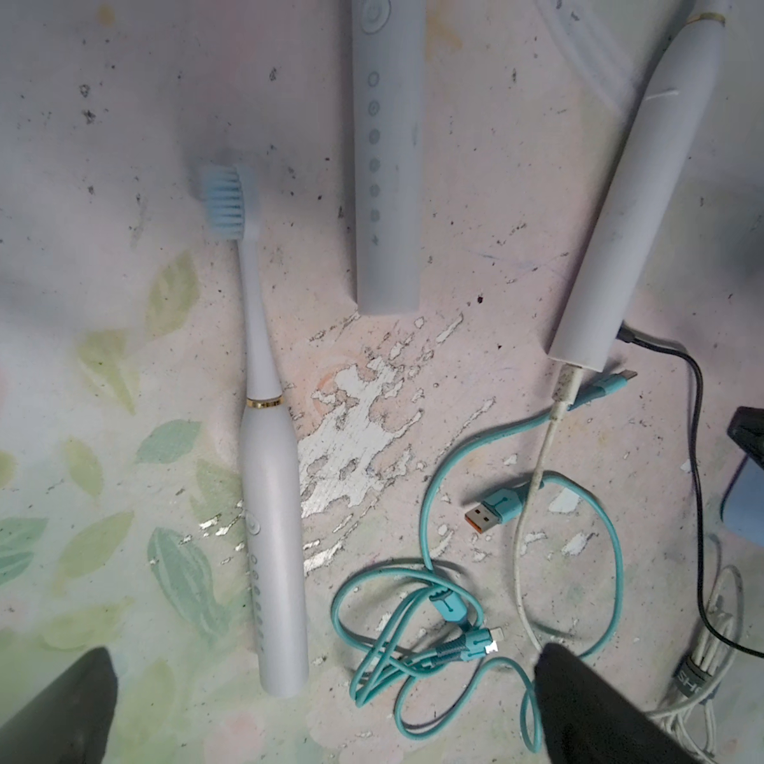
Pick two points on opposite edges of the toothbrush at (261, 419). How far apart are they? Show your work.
Actual size ≈ 21.1 cm
Edge pixels: (232, 167), (293, 695)
Apparent size = √((293 - 232)² + (695 - 167)²) = 532 px
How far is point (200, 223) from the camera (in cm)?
15.3
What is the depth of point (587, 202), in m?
0.197
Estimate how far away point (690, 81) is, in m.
0.172
